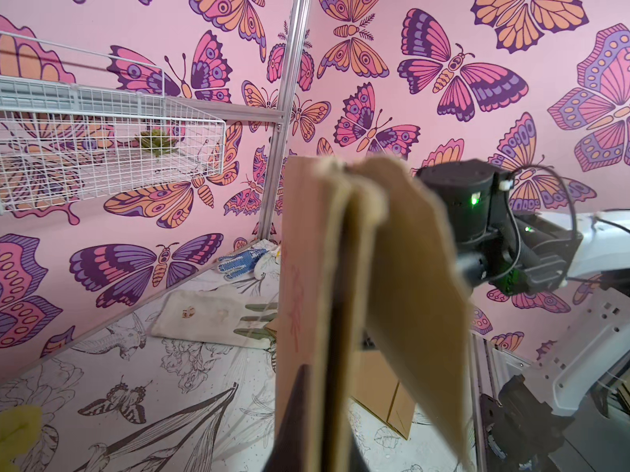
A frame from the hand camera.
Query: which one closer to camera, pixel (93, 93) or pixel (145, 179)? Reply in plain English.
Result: Pixel (93, 93), I think.
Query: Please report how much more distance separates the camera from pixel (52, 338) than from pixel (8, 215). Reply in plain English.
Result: Around 4.1 inches, I think.
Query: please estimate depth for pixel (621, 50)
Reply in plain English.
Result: Estimated at 19.6 inches.
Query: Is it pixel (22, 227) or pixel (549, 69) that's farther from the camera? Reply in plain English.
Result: Pixel (549, 69) is further away.
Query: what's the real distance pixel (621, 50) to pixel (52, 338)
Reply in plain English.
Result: Roughly 45.8 inches in a straight line.
